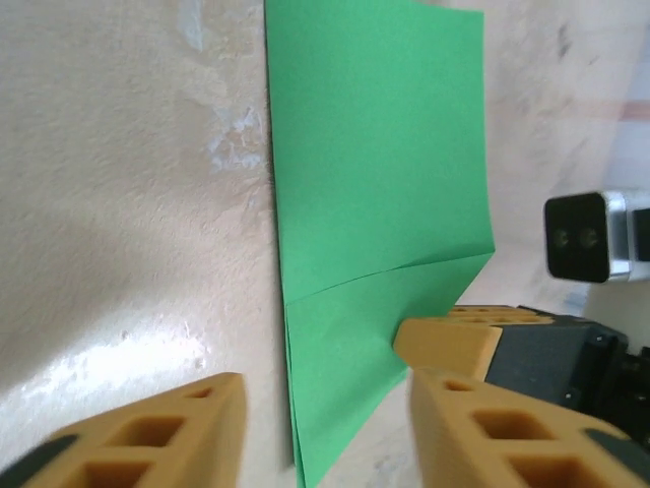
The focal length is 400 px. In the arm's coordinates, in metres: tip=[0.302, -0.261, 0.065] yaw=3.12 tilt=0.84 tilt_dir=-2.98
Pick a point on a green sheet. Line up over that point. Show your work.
Green sheet: pixel (376, 81)
Where the gripper would land: (209, 317)
Offset right in the image ≈ 0.076 m
Offset up in the image ≈ 0.073 m
Image right, in the arm's axes = (cos(yaw), sin(yaw)) = (cos(3.12), sin(3.12)) = (-1.000, 0.022)
Image up, in the arm's axes = (-sin(yaw), cos(yaw)) = (-0.022, -1.000)
Move = offset right × image right + offset up × image up = 0.076 × (-1.000, 0.022) + 0.073 × (-0.022, -1.000) = (-0.078, -0.071) m
Target = tip + move = (0.302, -0.261) + (-0.078, -0.071) = (0.224, -0.332) m
Length of the move = √((-0.078)² + (-0.071)²) = 0.105 m
Already lined up (within 0.02 m)? 0.105 ≥ 0.02, so no
